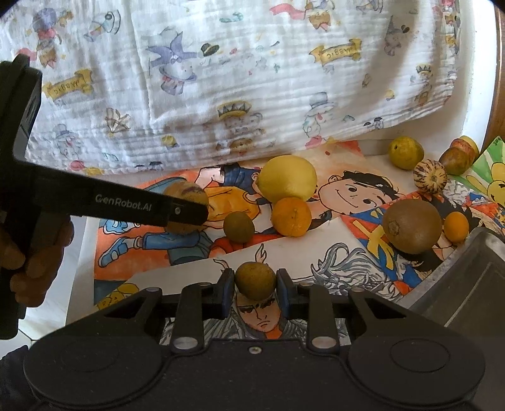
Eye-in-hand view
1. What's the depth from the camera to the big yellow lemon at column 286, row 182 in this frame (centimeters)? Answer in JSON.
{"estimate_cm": 22.8}
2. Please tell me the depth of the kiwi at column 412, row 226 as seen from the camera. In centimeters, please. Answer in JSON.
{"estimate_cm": 17.7}
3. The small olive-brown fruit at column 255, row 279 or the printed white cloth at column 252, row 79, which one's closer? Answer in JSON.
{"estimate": "small olive-brown fruit"}
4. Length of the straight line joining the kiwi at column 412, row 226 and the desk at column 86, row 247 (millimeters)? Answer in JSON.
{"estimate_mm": 334}
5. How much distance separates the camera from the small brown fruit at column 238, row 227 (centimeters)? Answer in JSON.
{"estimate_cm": 21.0}
